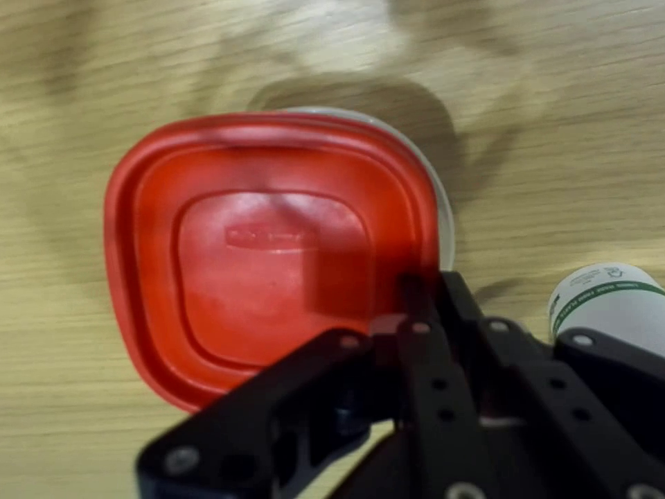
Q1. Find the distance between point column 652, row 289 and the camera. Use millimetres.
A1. 261 millimetres

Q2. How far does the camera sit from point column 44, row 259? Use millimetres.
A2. 342 millimetres

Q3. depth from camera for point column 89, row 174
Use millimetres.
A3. 305 millimetres

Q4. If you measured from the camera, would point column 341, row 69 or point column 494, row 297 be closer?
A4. point column 341, row 69

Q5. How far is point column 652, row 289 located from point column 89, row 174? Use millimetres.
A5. 320 millimetres

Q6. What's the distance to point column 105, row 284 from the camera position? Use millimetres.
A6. 347 millimetres

